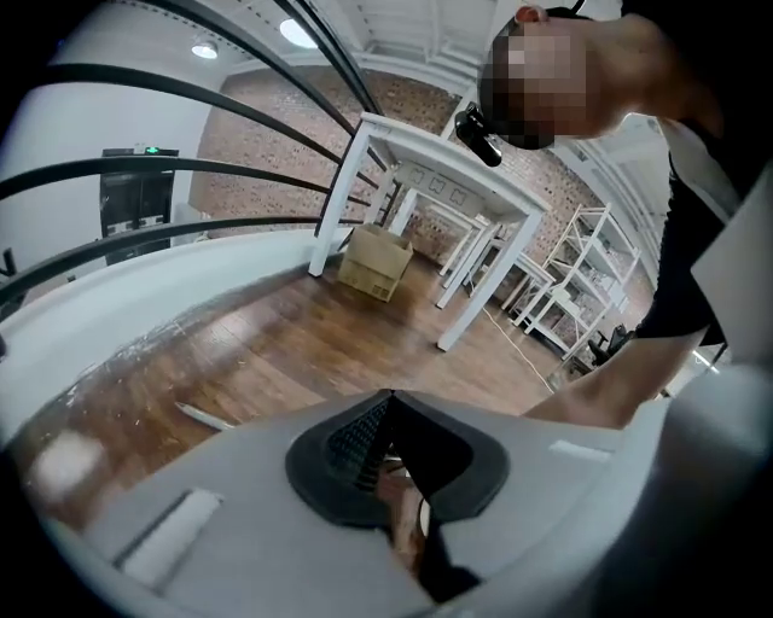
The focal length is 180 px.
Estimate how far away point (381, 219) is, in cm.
212.4
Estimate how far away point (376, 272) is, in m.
0.851
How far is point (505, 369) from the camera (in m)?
0.925
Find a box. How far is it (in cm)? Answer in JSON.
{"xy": [377, 258], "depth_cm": 81.7}
